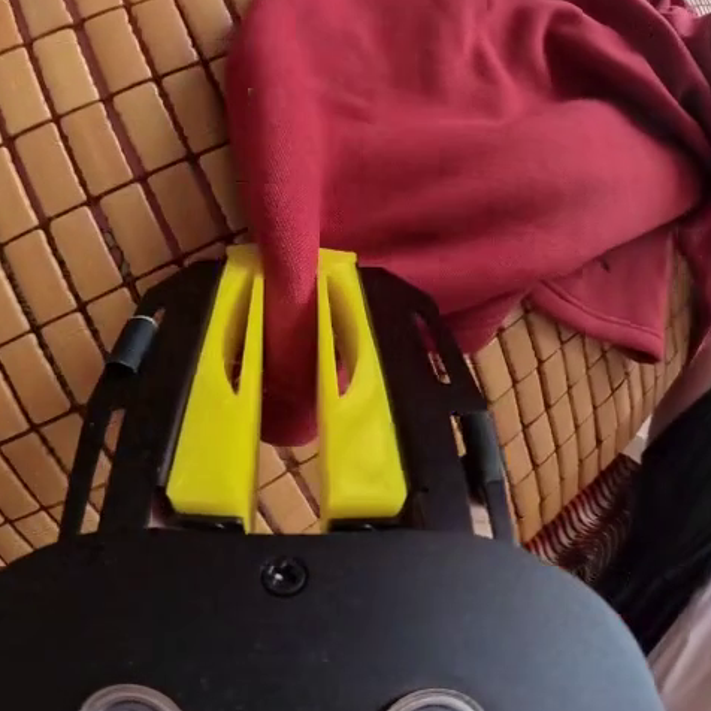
the surface at (157, 211) observed depth (centimetres): 17
the surface at (156, 61) depth value (centimetres): 15
the surface at (496, 377) distance from viewpoint (centimetres): 28
the surface at (205, 202) z distance from camera (centimetres): 18
the surface at (50, 169) camera range (centimetres): 15
